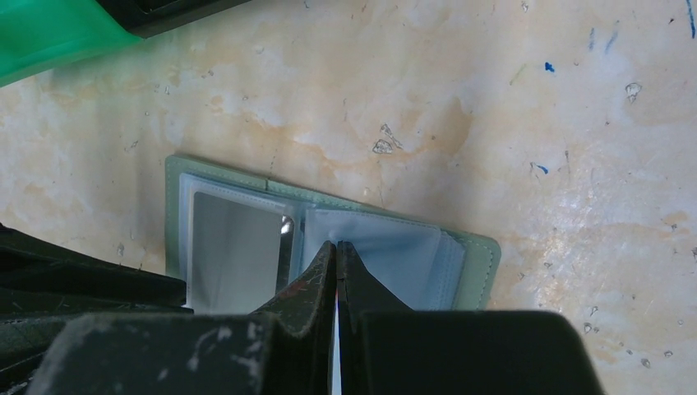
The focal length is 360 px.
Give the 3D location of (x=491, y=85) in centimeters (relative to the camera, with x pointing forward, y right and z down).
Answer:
(12.6, 5.1, -4.1)

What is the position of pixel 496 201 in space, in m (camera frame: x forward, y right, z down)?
(0.132, 0.055, 0.000)

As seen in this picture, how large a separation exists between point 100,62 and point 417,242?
0.190 meters

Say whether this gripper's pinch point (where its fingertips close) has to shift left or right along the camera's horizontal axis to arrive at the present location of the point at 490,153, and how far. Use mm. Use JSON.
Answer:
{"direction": "right", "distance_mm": 56}

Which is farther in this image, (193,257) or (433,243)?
(193,257)

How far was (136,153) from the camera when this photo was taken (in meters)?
0.191

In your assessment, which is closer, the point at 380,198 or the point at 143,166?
the point at 380,198

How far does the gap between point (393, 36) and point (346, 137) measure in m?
0.042

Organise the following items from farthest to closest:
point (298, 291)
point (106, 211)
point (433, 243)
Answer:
point (106, 211), point (433, 243), point (298, 291)

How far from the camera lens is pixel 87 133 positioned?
0.660 feet

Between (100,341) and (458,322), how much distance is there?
0.108 ft

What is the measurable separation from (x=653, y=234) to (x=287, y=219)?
5.37 inches

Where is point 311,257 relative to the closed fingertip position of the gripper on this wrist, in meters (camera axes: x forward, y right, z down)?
(0.010, -0.013, 0.005)

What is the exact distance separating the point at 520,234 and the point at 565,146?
0.035 meters

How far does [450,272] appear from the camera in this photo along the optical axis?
5.52 inches

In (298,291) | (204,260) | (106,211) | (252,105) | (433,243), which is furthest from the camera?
(106,211)

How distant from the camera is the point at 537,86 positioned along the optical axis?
0.397 feet

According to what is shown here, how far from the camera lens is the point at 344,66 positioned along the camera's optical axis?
0.143m

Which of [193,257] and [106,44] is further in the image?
[193,257]

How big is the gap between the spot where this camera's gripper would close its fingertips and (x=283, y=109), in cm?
6.6

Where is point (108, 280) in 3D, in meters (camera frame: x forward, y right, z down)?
(0.160, -0.109, 0.036)

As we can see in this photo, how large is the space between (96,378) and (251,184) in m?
0.142

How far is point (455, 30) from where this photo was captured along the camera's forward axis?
12.7 cm

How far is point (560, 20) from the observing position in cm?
11.5

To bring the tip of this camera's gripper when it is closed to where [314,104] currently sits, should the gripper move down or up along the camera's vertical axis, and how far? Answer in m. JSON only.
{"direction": "up", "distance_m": 0.061}

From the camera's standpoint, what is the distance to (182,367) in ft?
0.100

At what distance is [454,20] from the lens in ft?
0.414
